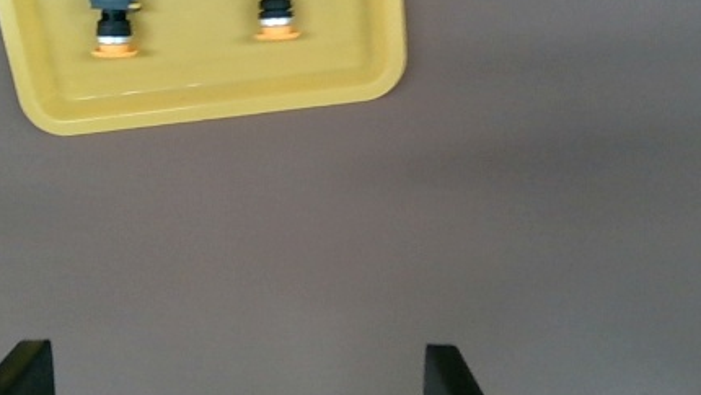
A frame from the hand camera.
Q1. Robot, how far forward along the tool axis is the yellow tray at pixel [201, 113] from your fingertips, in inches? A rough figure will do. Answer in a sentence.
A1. The along-axis distance from the fingertips to the yellow tray works out to 16 inches.

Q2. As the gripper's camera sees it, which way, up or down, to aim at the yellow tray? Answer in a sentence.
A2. In image space, the end effector points at the yellow tray after moving up.

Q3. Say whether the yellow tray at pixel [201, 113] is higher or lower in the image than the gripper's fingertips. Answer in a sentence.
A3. The yellow tray at pixel [201, 113] is higher in the image.

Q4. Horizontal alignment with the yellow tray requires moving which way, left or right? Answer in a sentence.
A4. For alignment with the yellow tray, the direction of travel is left.

